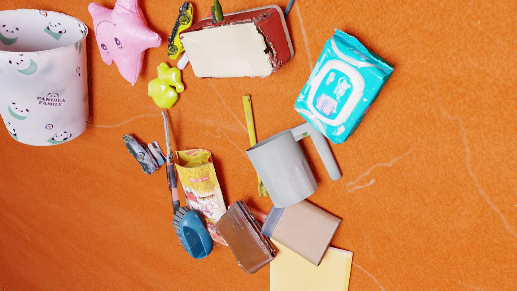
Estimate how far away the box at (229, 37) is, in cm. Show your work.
Opposite edges: (180, 59), (291, 39)
Actual size ≈ 17.0 cm
Size in the image = √((291 - 180)² + (59 - 39)²) = 113 px
Focal length ≈ 370 px
Distance from the camera = focal length · actual size / size in the image = 370 · 17.0 / 113 = 55.7 cm
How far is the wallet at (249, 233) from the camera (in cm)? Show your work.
Opposite edges: (227, 209), (264, 265)
Actual size ≈ 12.6 cm
Size in the image = √((264 - 227)² + (265 - 209)²) = 67 px
Distance from the camera = focal length · actual size / size in the image = 370 · 12.6 / 67 = 69.6 cm
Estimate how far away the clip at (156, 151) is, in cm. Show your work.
Opposite edges: (150, 143), (162, 164)
Actual size ≈ 5.6 cm
Size in the image = √((162 - 150)² + (164 - 143)²) = 24 px
Distance from the camera = focal length · actual size / size in the image = 370 · 5.6 / 24 = 86.3 cm
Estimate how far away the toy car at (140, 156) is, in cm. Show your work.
Opposite edges: (126, 134), (154, 172)
Actual size ≈ 10.8 cm
Size in the image = √((154 - 126)² + (172 - 134)²) = 47 px
Distance from the camera = focal length · actual size / size in the image = 370 · 10.8 / 47 = 85.0 cm
